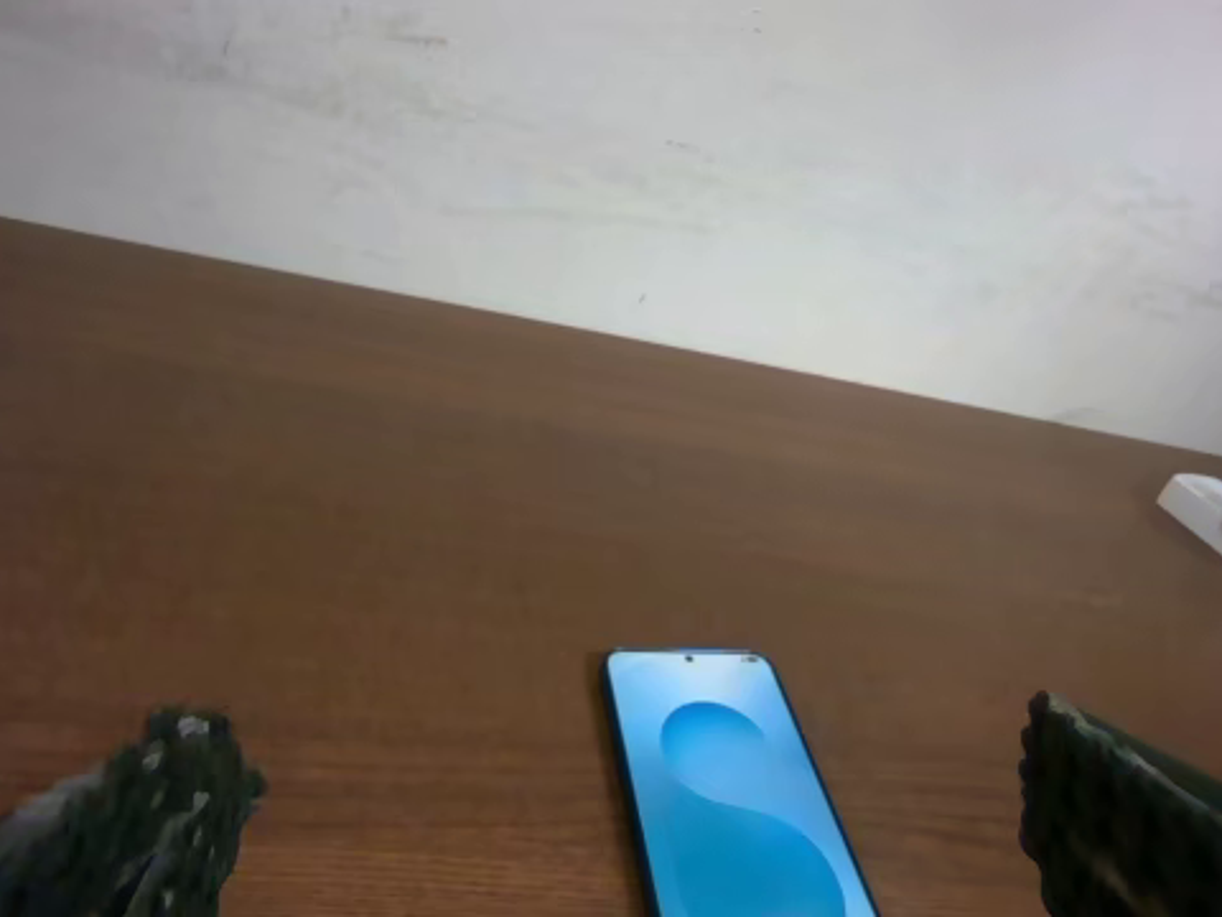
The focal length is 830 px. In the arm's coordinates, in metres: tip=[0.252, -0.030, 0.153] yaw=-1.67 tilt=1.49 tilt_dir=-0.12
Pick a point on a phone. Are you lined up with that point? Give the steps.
Phone: pixel (744, 841)
Going straight down, the gripper lands: below the picture
Offset right in the picture: about 0.081 m
Offset up in the picture: about 0.110 m
Picture right, in the arm's axes = (cos(yaw), sin(yaw)) = (cos(-1.67), sin(-1.67)) = (-0.099, -0.995)
Picture up, in the arm's axes = (-sin(yaw), cos(yaw)) = (0.995, -0.099)
Move = offset right * picture right + offset up * picture up = 0.081 * (-0.099, -0.995) + 0.110 * (0.995, -0.099) = (0.101, -0.091) m
Goal = tip + move = (0.252, -0.030) + (0.101, -0.091) = (0.353, -0.121) m
Length of the move = sqrt(0.101^2 + (-0.091)^2) = 0.136 m
Lined up (within 0.02 m)? 0.136 >= 0.02, so no
